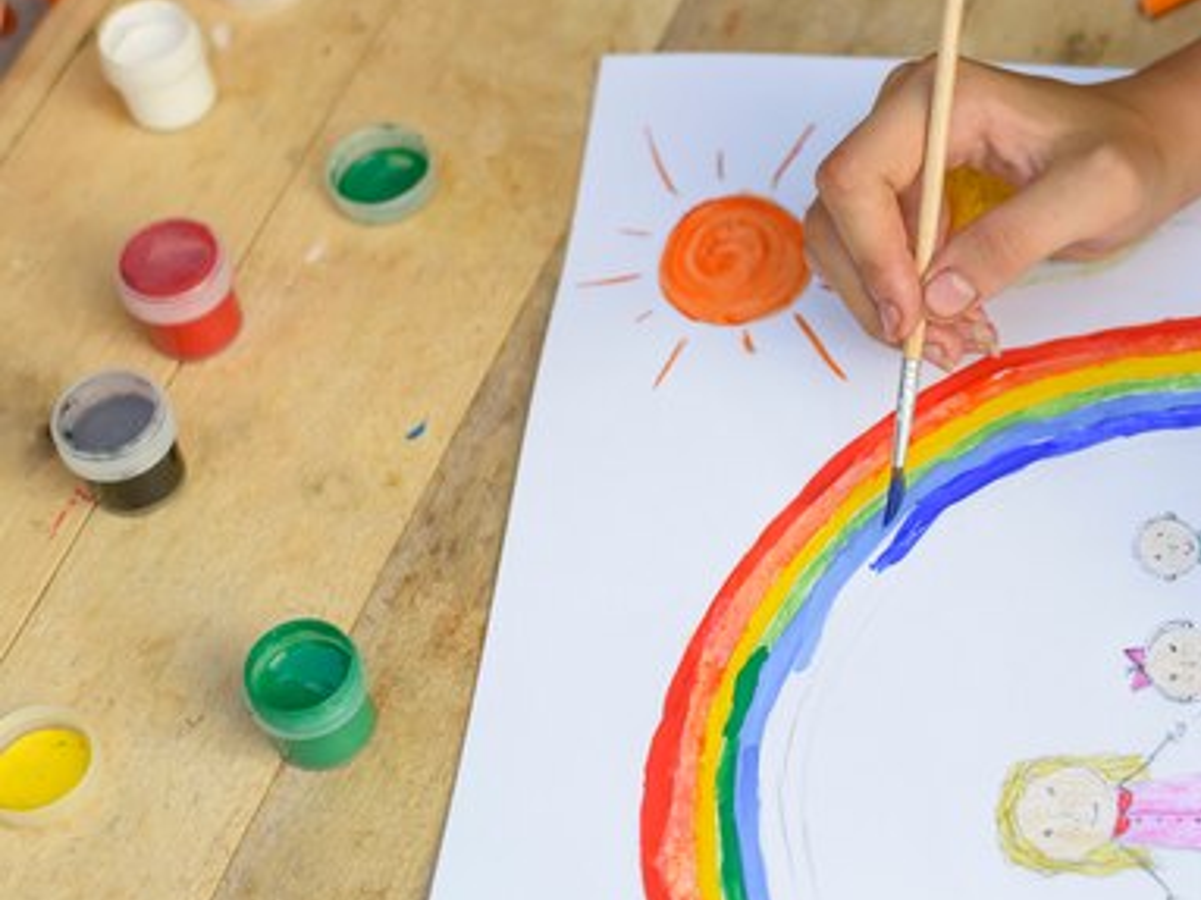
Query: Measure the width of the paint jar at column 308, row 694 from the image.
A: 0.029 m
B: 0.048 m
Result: A
